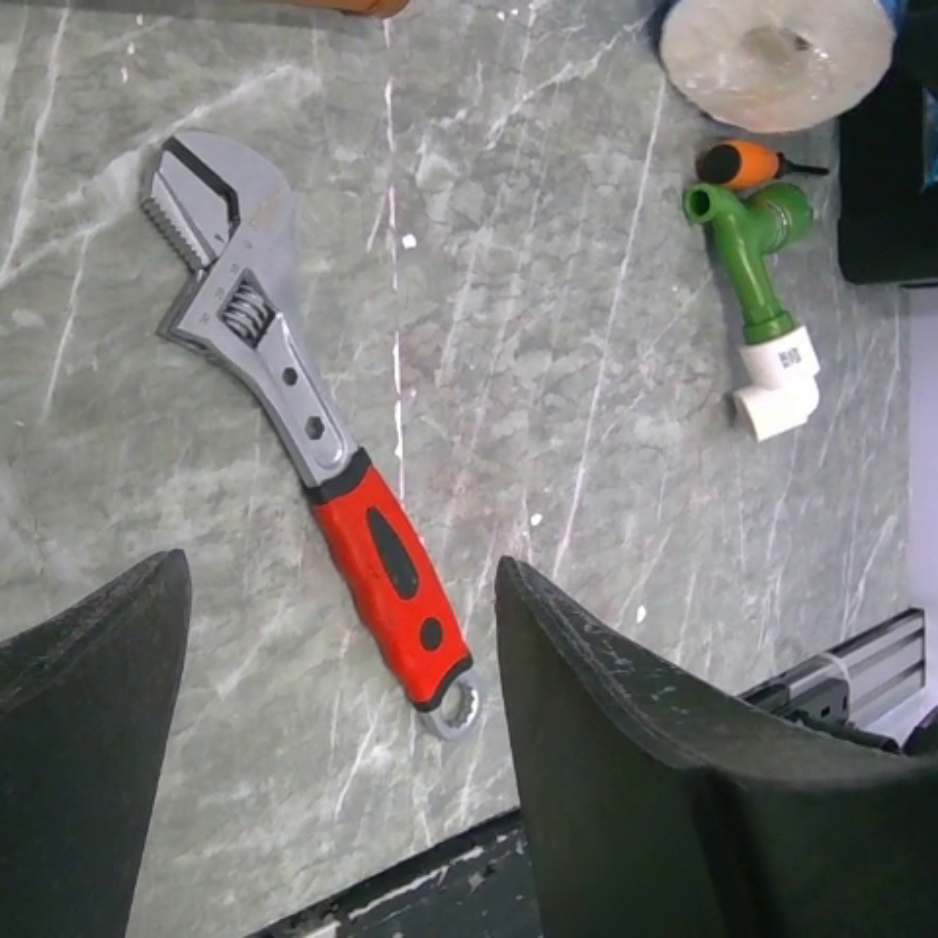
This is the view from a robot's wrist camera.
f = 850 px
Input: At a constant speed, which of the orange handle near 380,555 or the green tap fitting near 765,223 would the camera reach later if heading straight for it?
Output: the green tap fitting
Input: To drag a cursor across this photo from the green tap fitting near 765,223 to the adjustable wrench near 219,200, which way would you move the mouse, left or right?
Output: left
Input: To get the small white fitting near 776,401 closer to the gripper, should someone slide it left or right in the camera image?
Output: left
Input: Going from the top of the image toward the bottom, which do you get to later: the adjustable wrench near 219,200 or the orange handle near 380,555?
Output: the orange handle
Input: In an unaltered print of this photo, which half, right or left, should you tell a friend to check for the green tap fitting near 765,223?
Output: right
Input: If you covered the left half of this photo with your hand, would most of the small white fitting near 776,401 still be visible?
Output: yes
